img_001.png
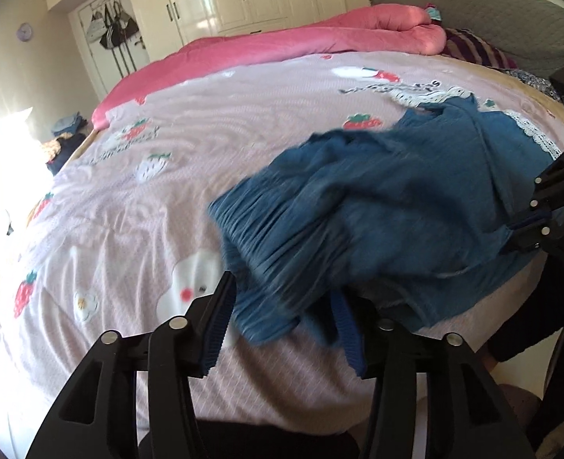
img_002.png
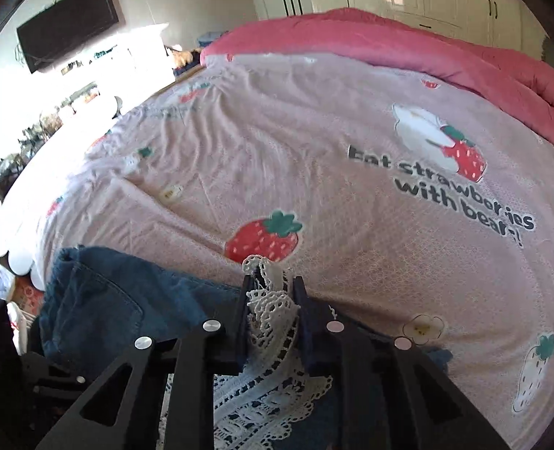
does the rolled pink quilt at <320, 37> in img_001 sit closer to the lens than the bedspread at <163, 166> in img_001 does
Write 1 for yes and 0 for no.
0
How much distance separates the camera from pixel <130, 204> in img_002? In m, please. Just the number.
0.263
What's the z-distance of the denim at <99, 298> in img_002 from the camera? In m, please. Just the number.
0.155
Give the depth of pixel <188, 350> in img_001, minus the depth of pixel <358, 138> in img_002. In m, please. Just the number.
-0.185
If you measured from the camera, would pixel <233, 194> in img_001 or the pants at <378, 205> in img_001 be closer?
pants at <378, 205> in img_001
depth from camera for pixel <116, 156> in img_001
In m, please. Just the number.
0.373
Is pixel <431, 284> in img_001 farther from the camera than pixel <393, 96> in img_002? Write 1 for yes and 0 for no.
0
